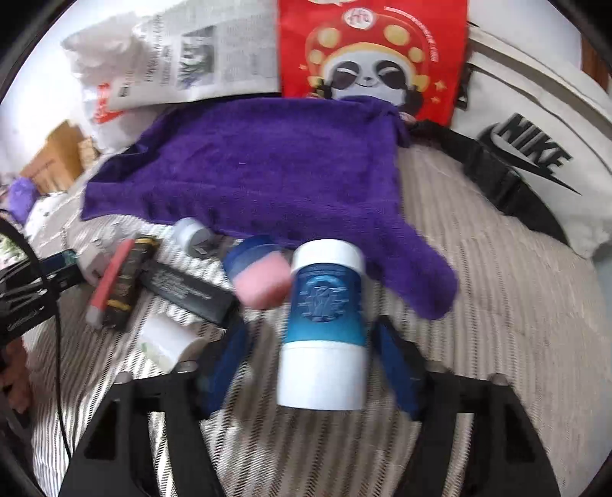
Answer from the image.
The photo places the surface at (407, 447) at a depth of 3.2 inches.
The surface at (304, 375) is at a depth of 3.1 inches.
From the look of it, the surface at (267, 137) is 9.7 inches from the camera.
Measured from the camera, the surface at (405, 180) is 7.9 inches away.
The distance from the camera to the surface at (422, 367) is 2.8 inches.
